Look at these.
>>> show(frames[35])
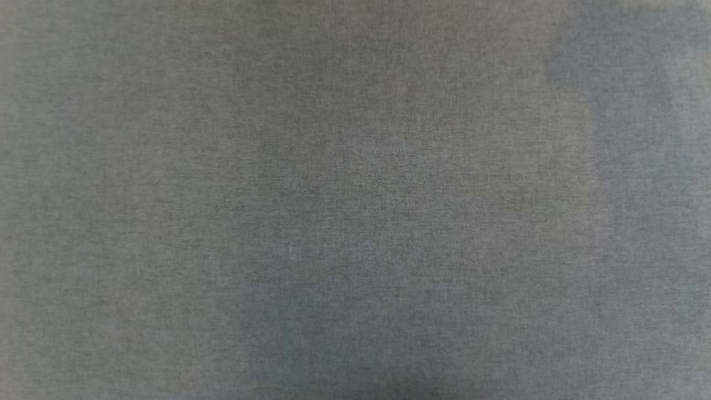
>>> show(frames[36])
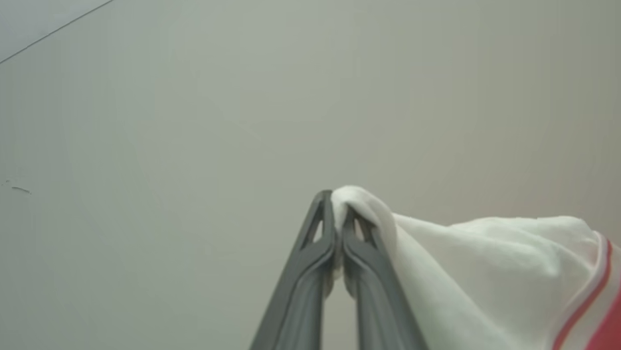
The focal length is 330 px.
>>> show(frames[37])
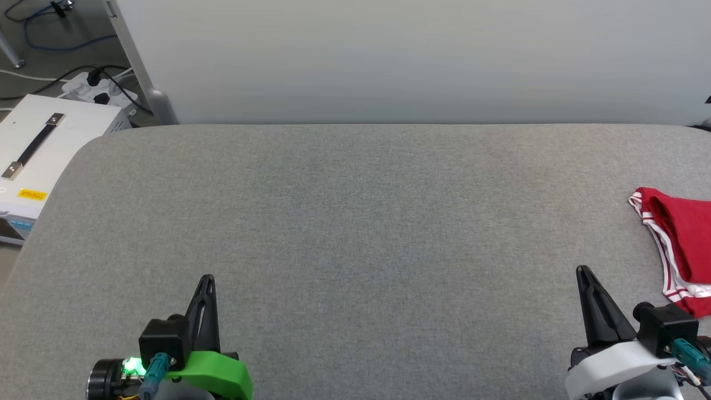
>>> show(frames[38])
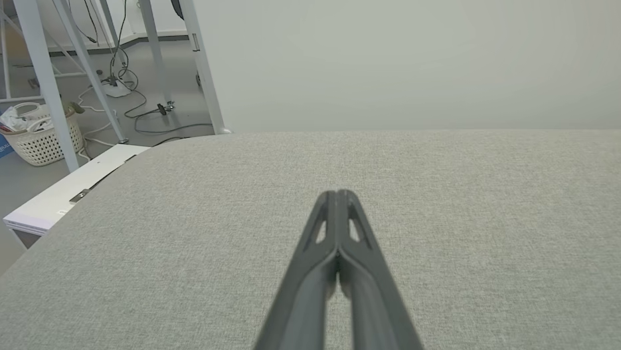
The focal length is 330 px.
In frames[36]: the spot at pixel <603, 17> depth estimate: 34.6 cm
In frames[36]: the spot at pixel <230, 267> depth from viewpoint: 39.9 cm
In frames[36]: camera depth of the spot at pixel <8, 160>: 45.1 cm
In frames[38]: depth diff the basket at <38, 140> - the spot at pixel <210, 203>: 83.8 cm
